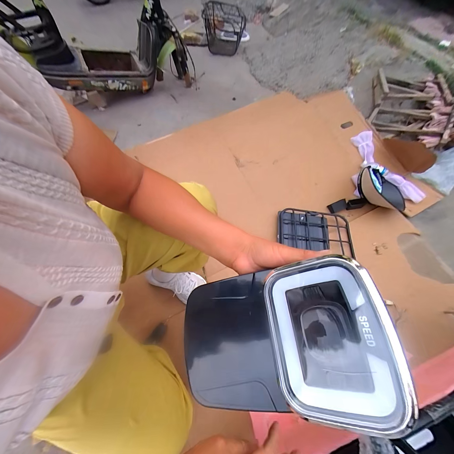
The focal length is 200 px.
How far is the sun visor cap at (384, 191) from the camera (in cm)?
94.2
